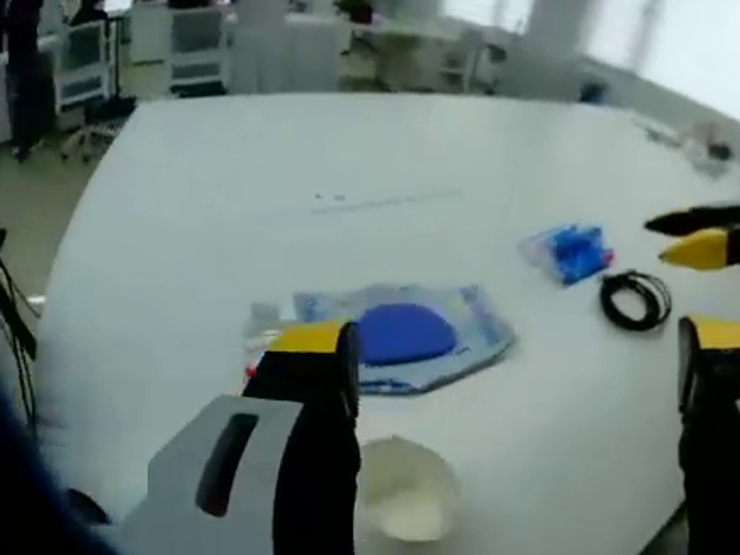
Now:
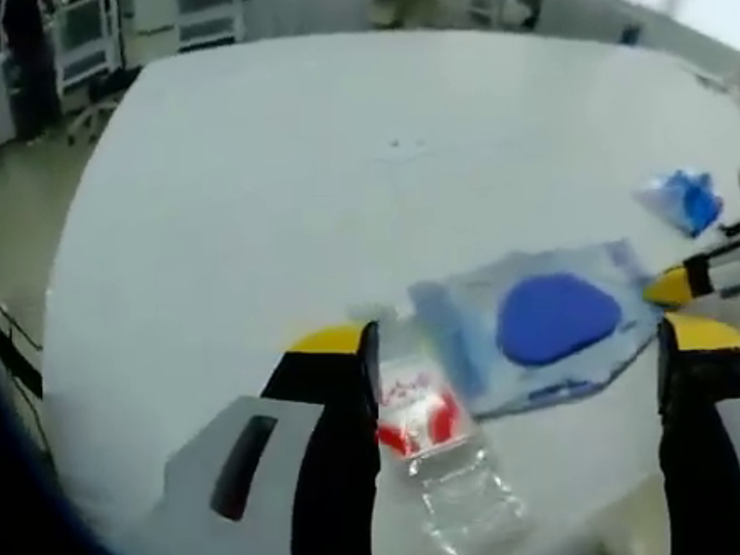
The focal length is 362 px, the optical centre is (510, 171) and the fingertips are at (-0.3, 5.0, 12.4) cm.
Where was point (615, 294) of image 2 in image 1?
[457, 325]
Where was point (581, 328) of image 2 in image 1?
[418, 346]
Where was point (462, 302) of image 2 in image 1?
[328, 313]
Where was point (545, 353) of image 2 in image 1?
[380, 358]
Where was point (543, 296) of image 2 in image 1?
[390, 318]
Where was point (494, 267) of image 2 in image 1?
[360, 293]
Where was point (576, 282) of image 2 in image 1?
[422, 312]
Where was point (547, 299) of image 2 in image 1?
[393, 321]
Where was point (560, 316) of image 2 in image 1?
[401, 334]
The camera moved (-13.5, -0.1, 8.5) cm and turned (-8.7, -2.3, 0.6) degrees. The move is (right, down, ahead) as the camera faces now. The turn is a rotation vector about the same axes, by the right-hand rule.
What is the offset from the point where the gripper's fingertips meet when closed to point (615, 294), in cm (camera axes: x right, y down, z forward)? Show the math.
Match in image 1: (457, 325)
Lens distortion: too large to triangulate
Estimated depth ≈ 30.3 cm
Right of the camera ≈ 9.5 cm
Down from the camera ≈ 11.1 cm
From the fingertips = (right, down, depth) - fingertips = (9.5, 11.1, 30.3) - (-0.3, 5.0, 12.4) = (9.8, 6.1, 17.9) cm
Between the fingers? no
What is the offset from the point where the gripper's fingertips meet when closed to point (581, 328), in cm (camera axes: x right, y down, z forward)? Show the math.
Match in image 1: (418, 346)
Lens distortion: too large to triangulate
Estimated depth ≈ 26.4 cm
Right of the camera ≈ 5.6 cm
Down from the camera ≈ 12.5 cm
From the fingertips = (right, down, depth) - fingertips = (5.6, 12.5, 26.4) - (-0.3, 5.0, 12.4) = (5.9, 7.5, 14.0) cm
Between the fingers? no
